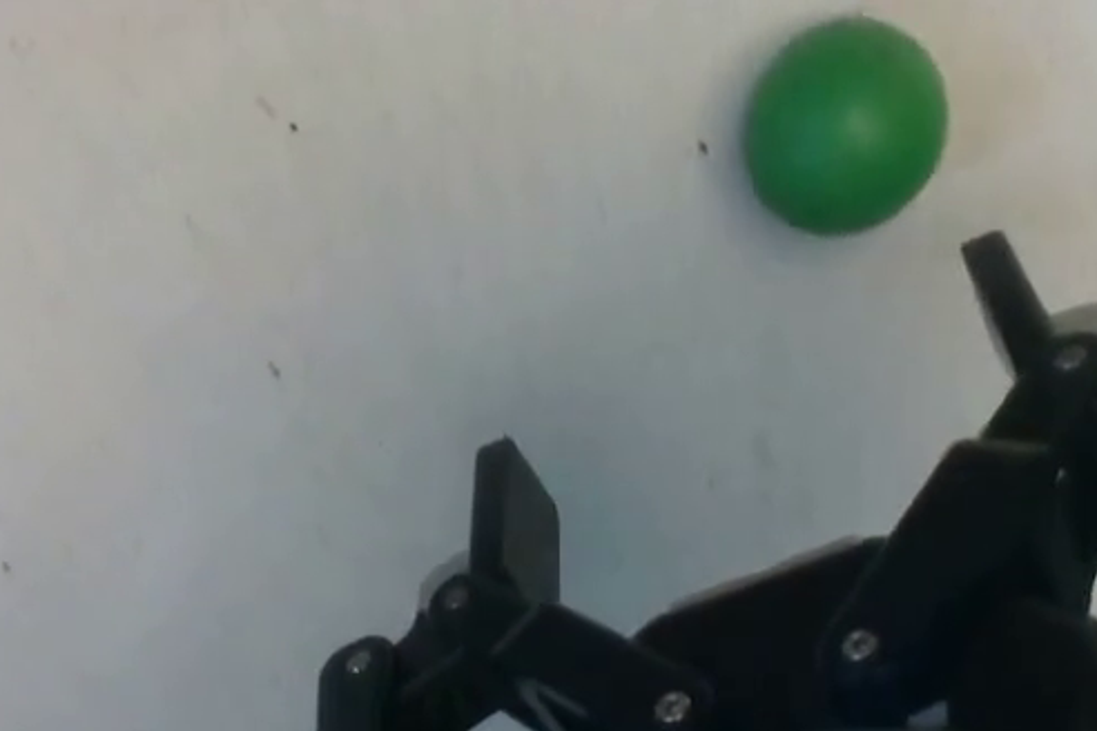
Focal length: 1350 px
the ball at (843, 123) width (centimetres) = 4.2
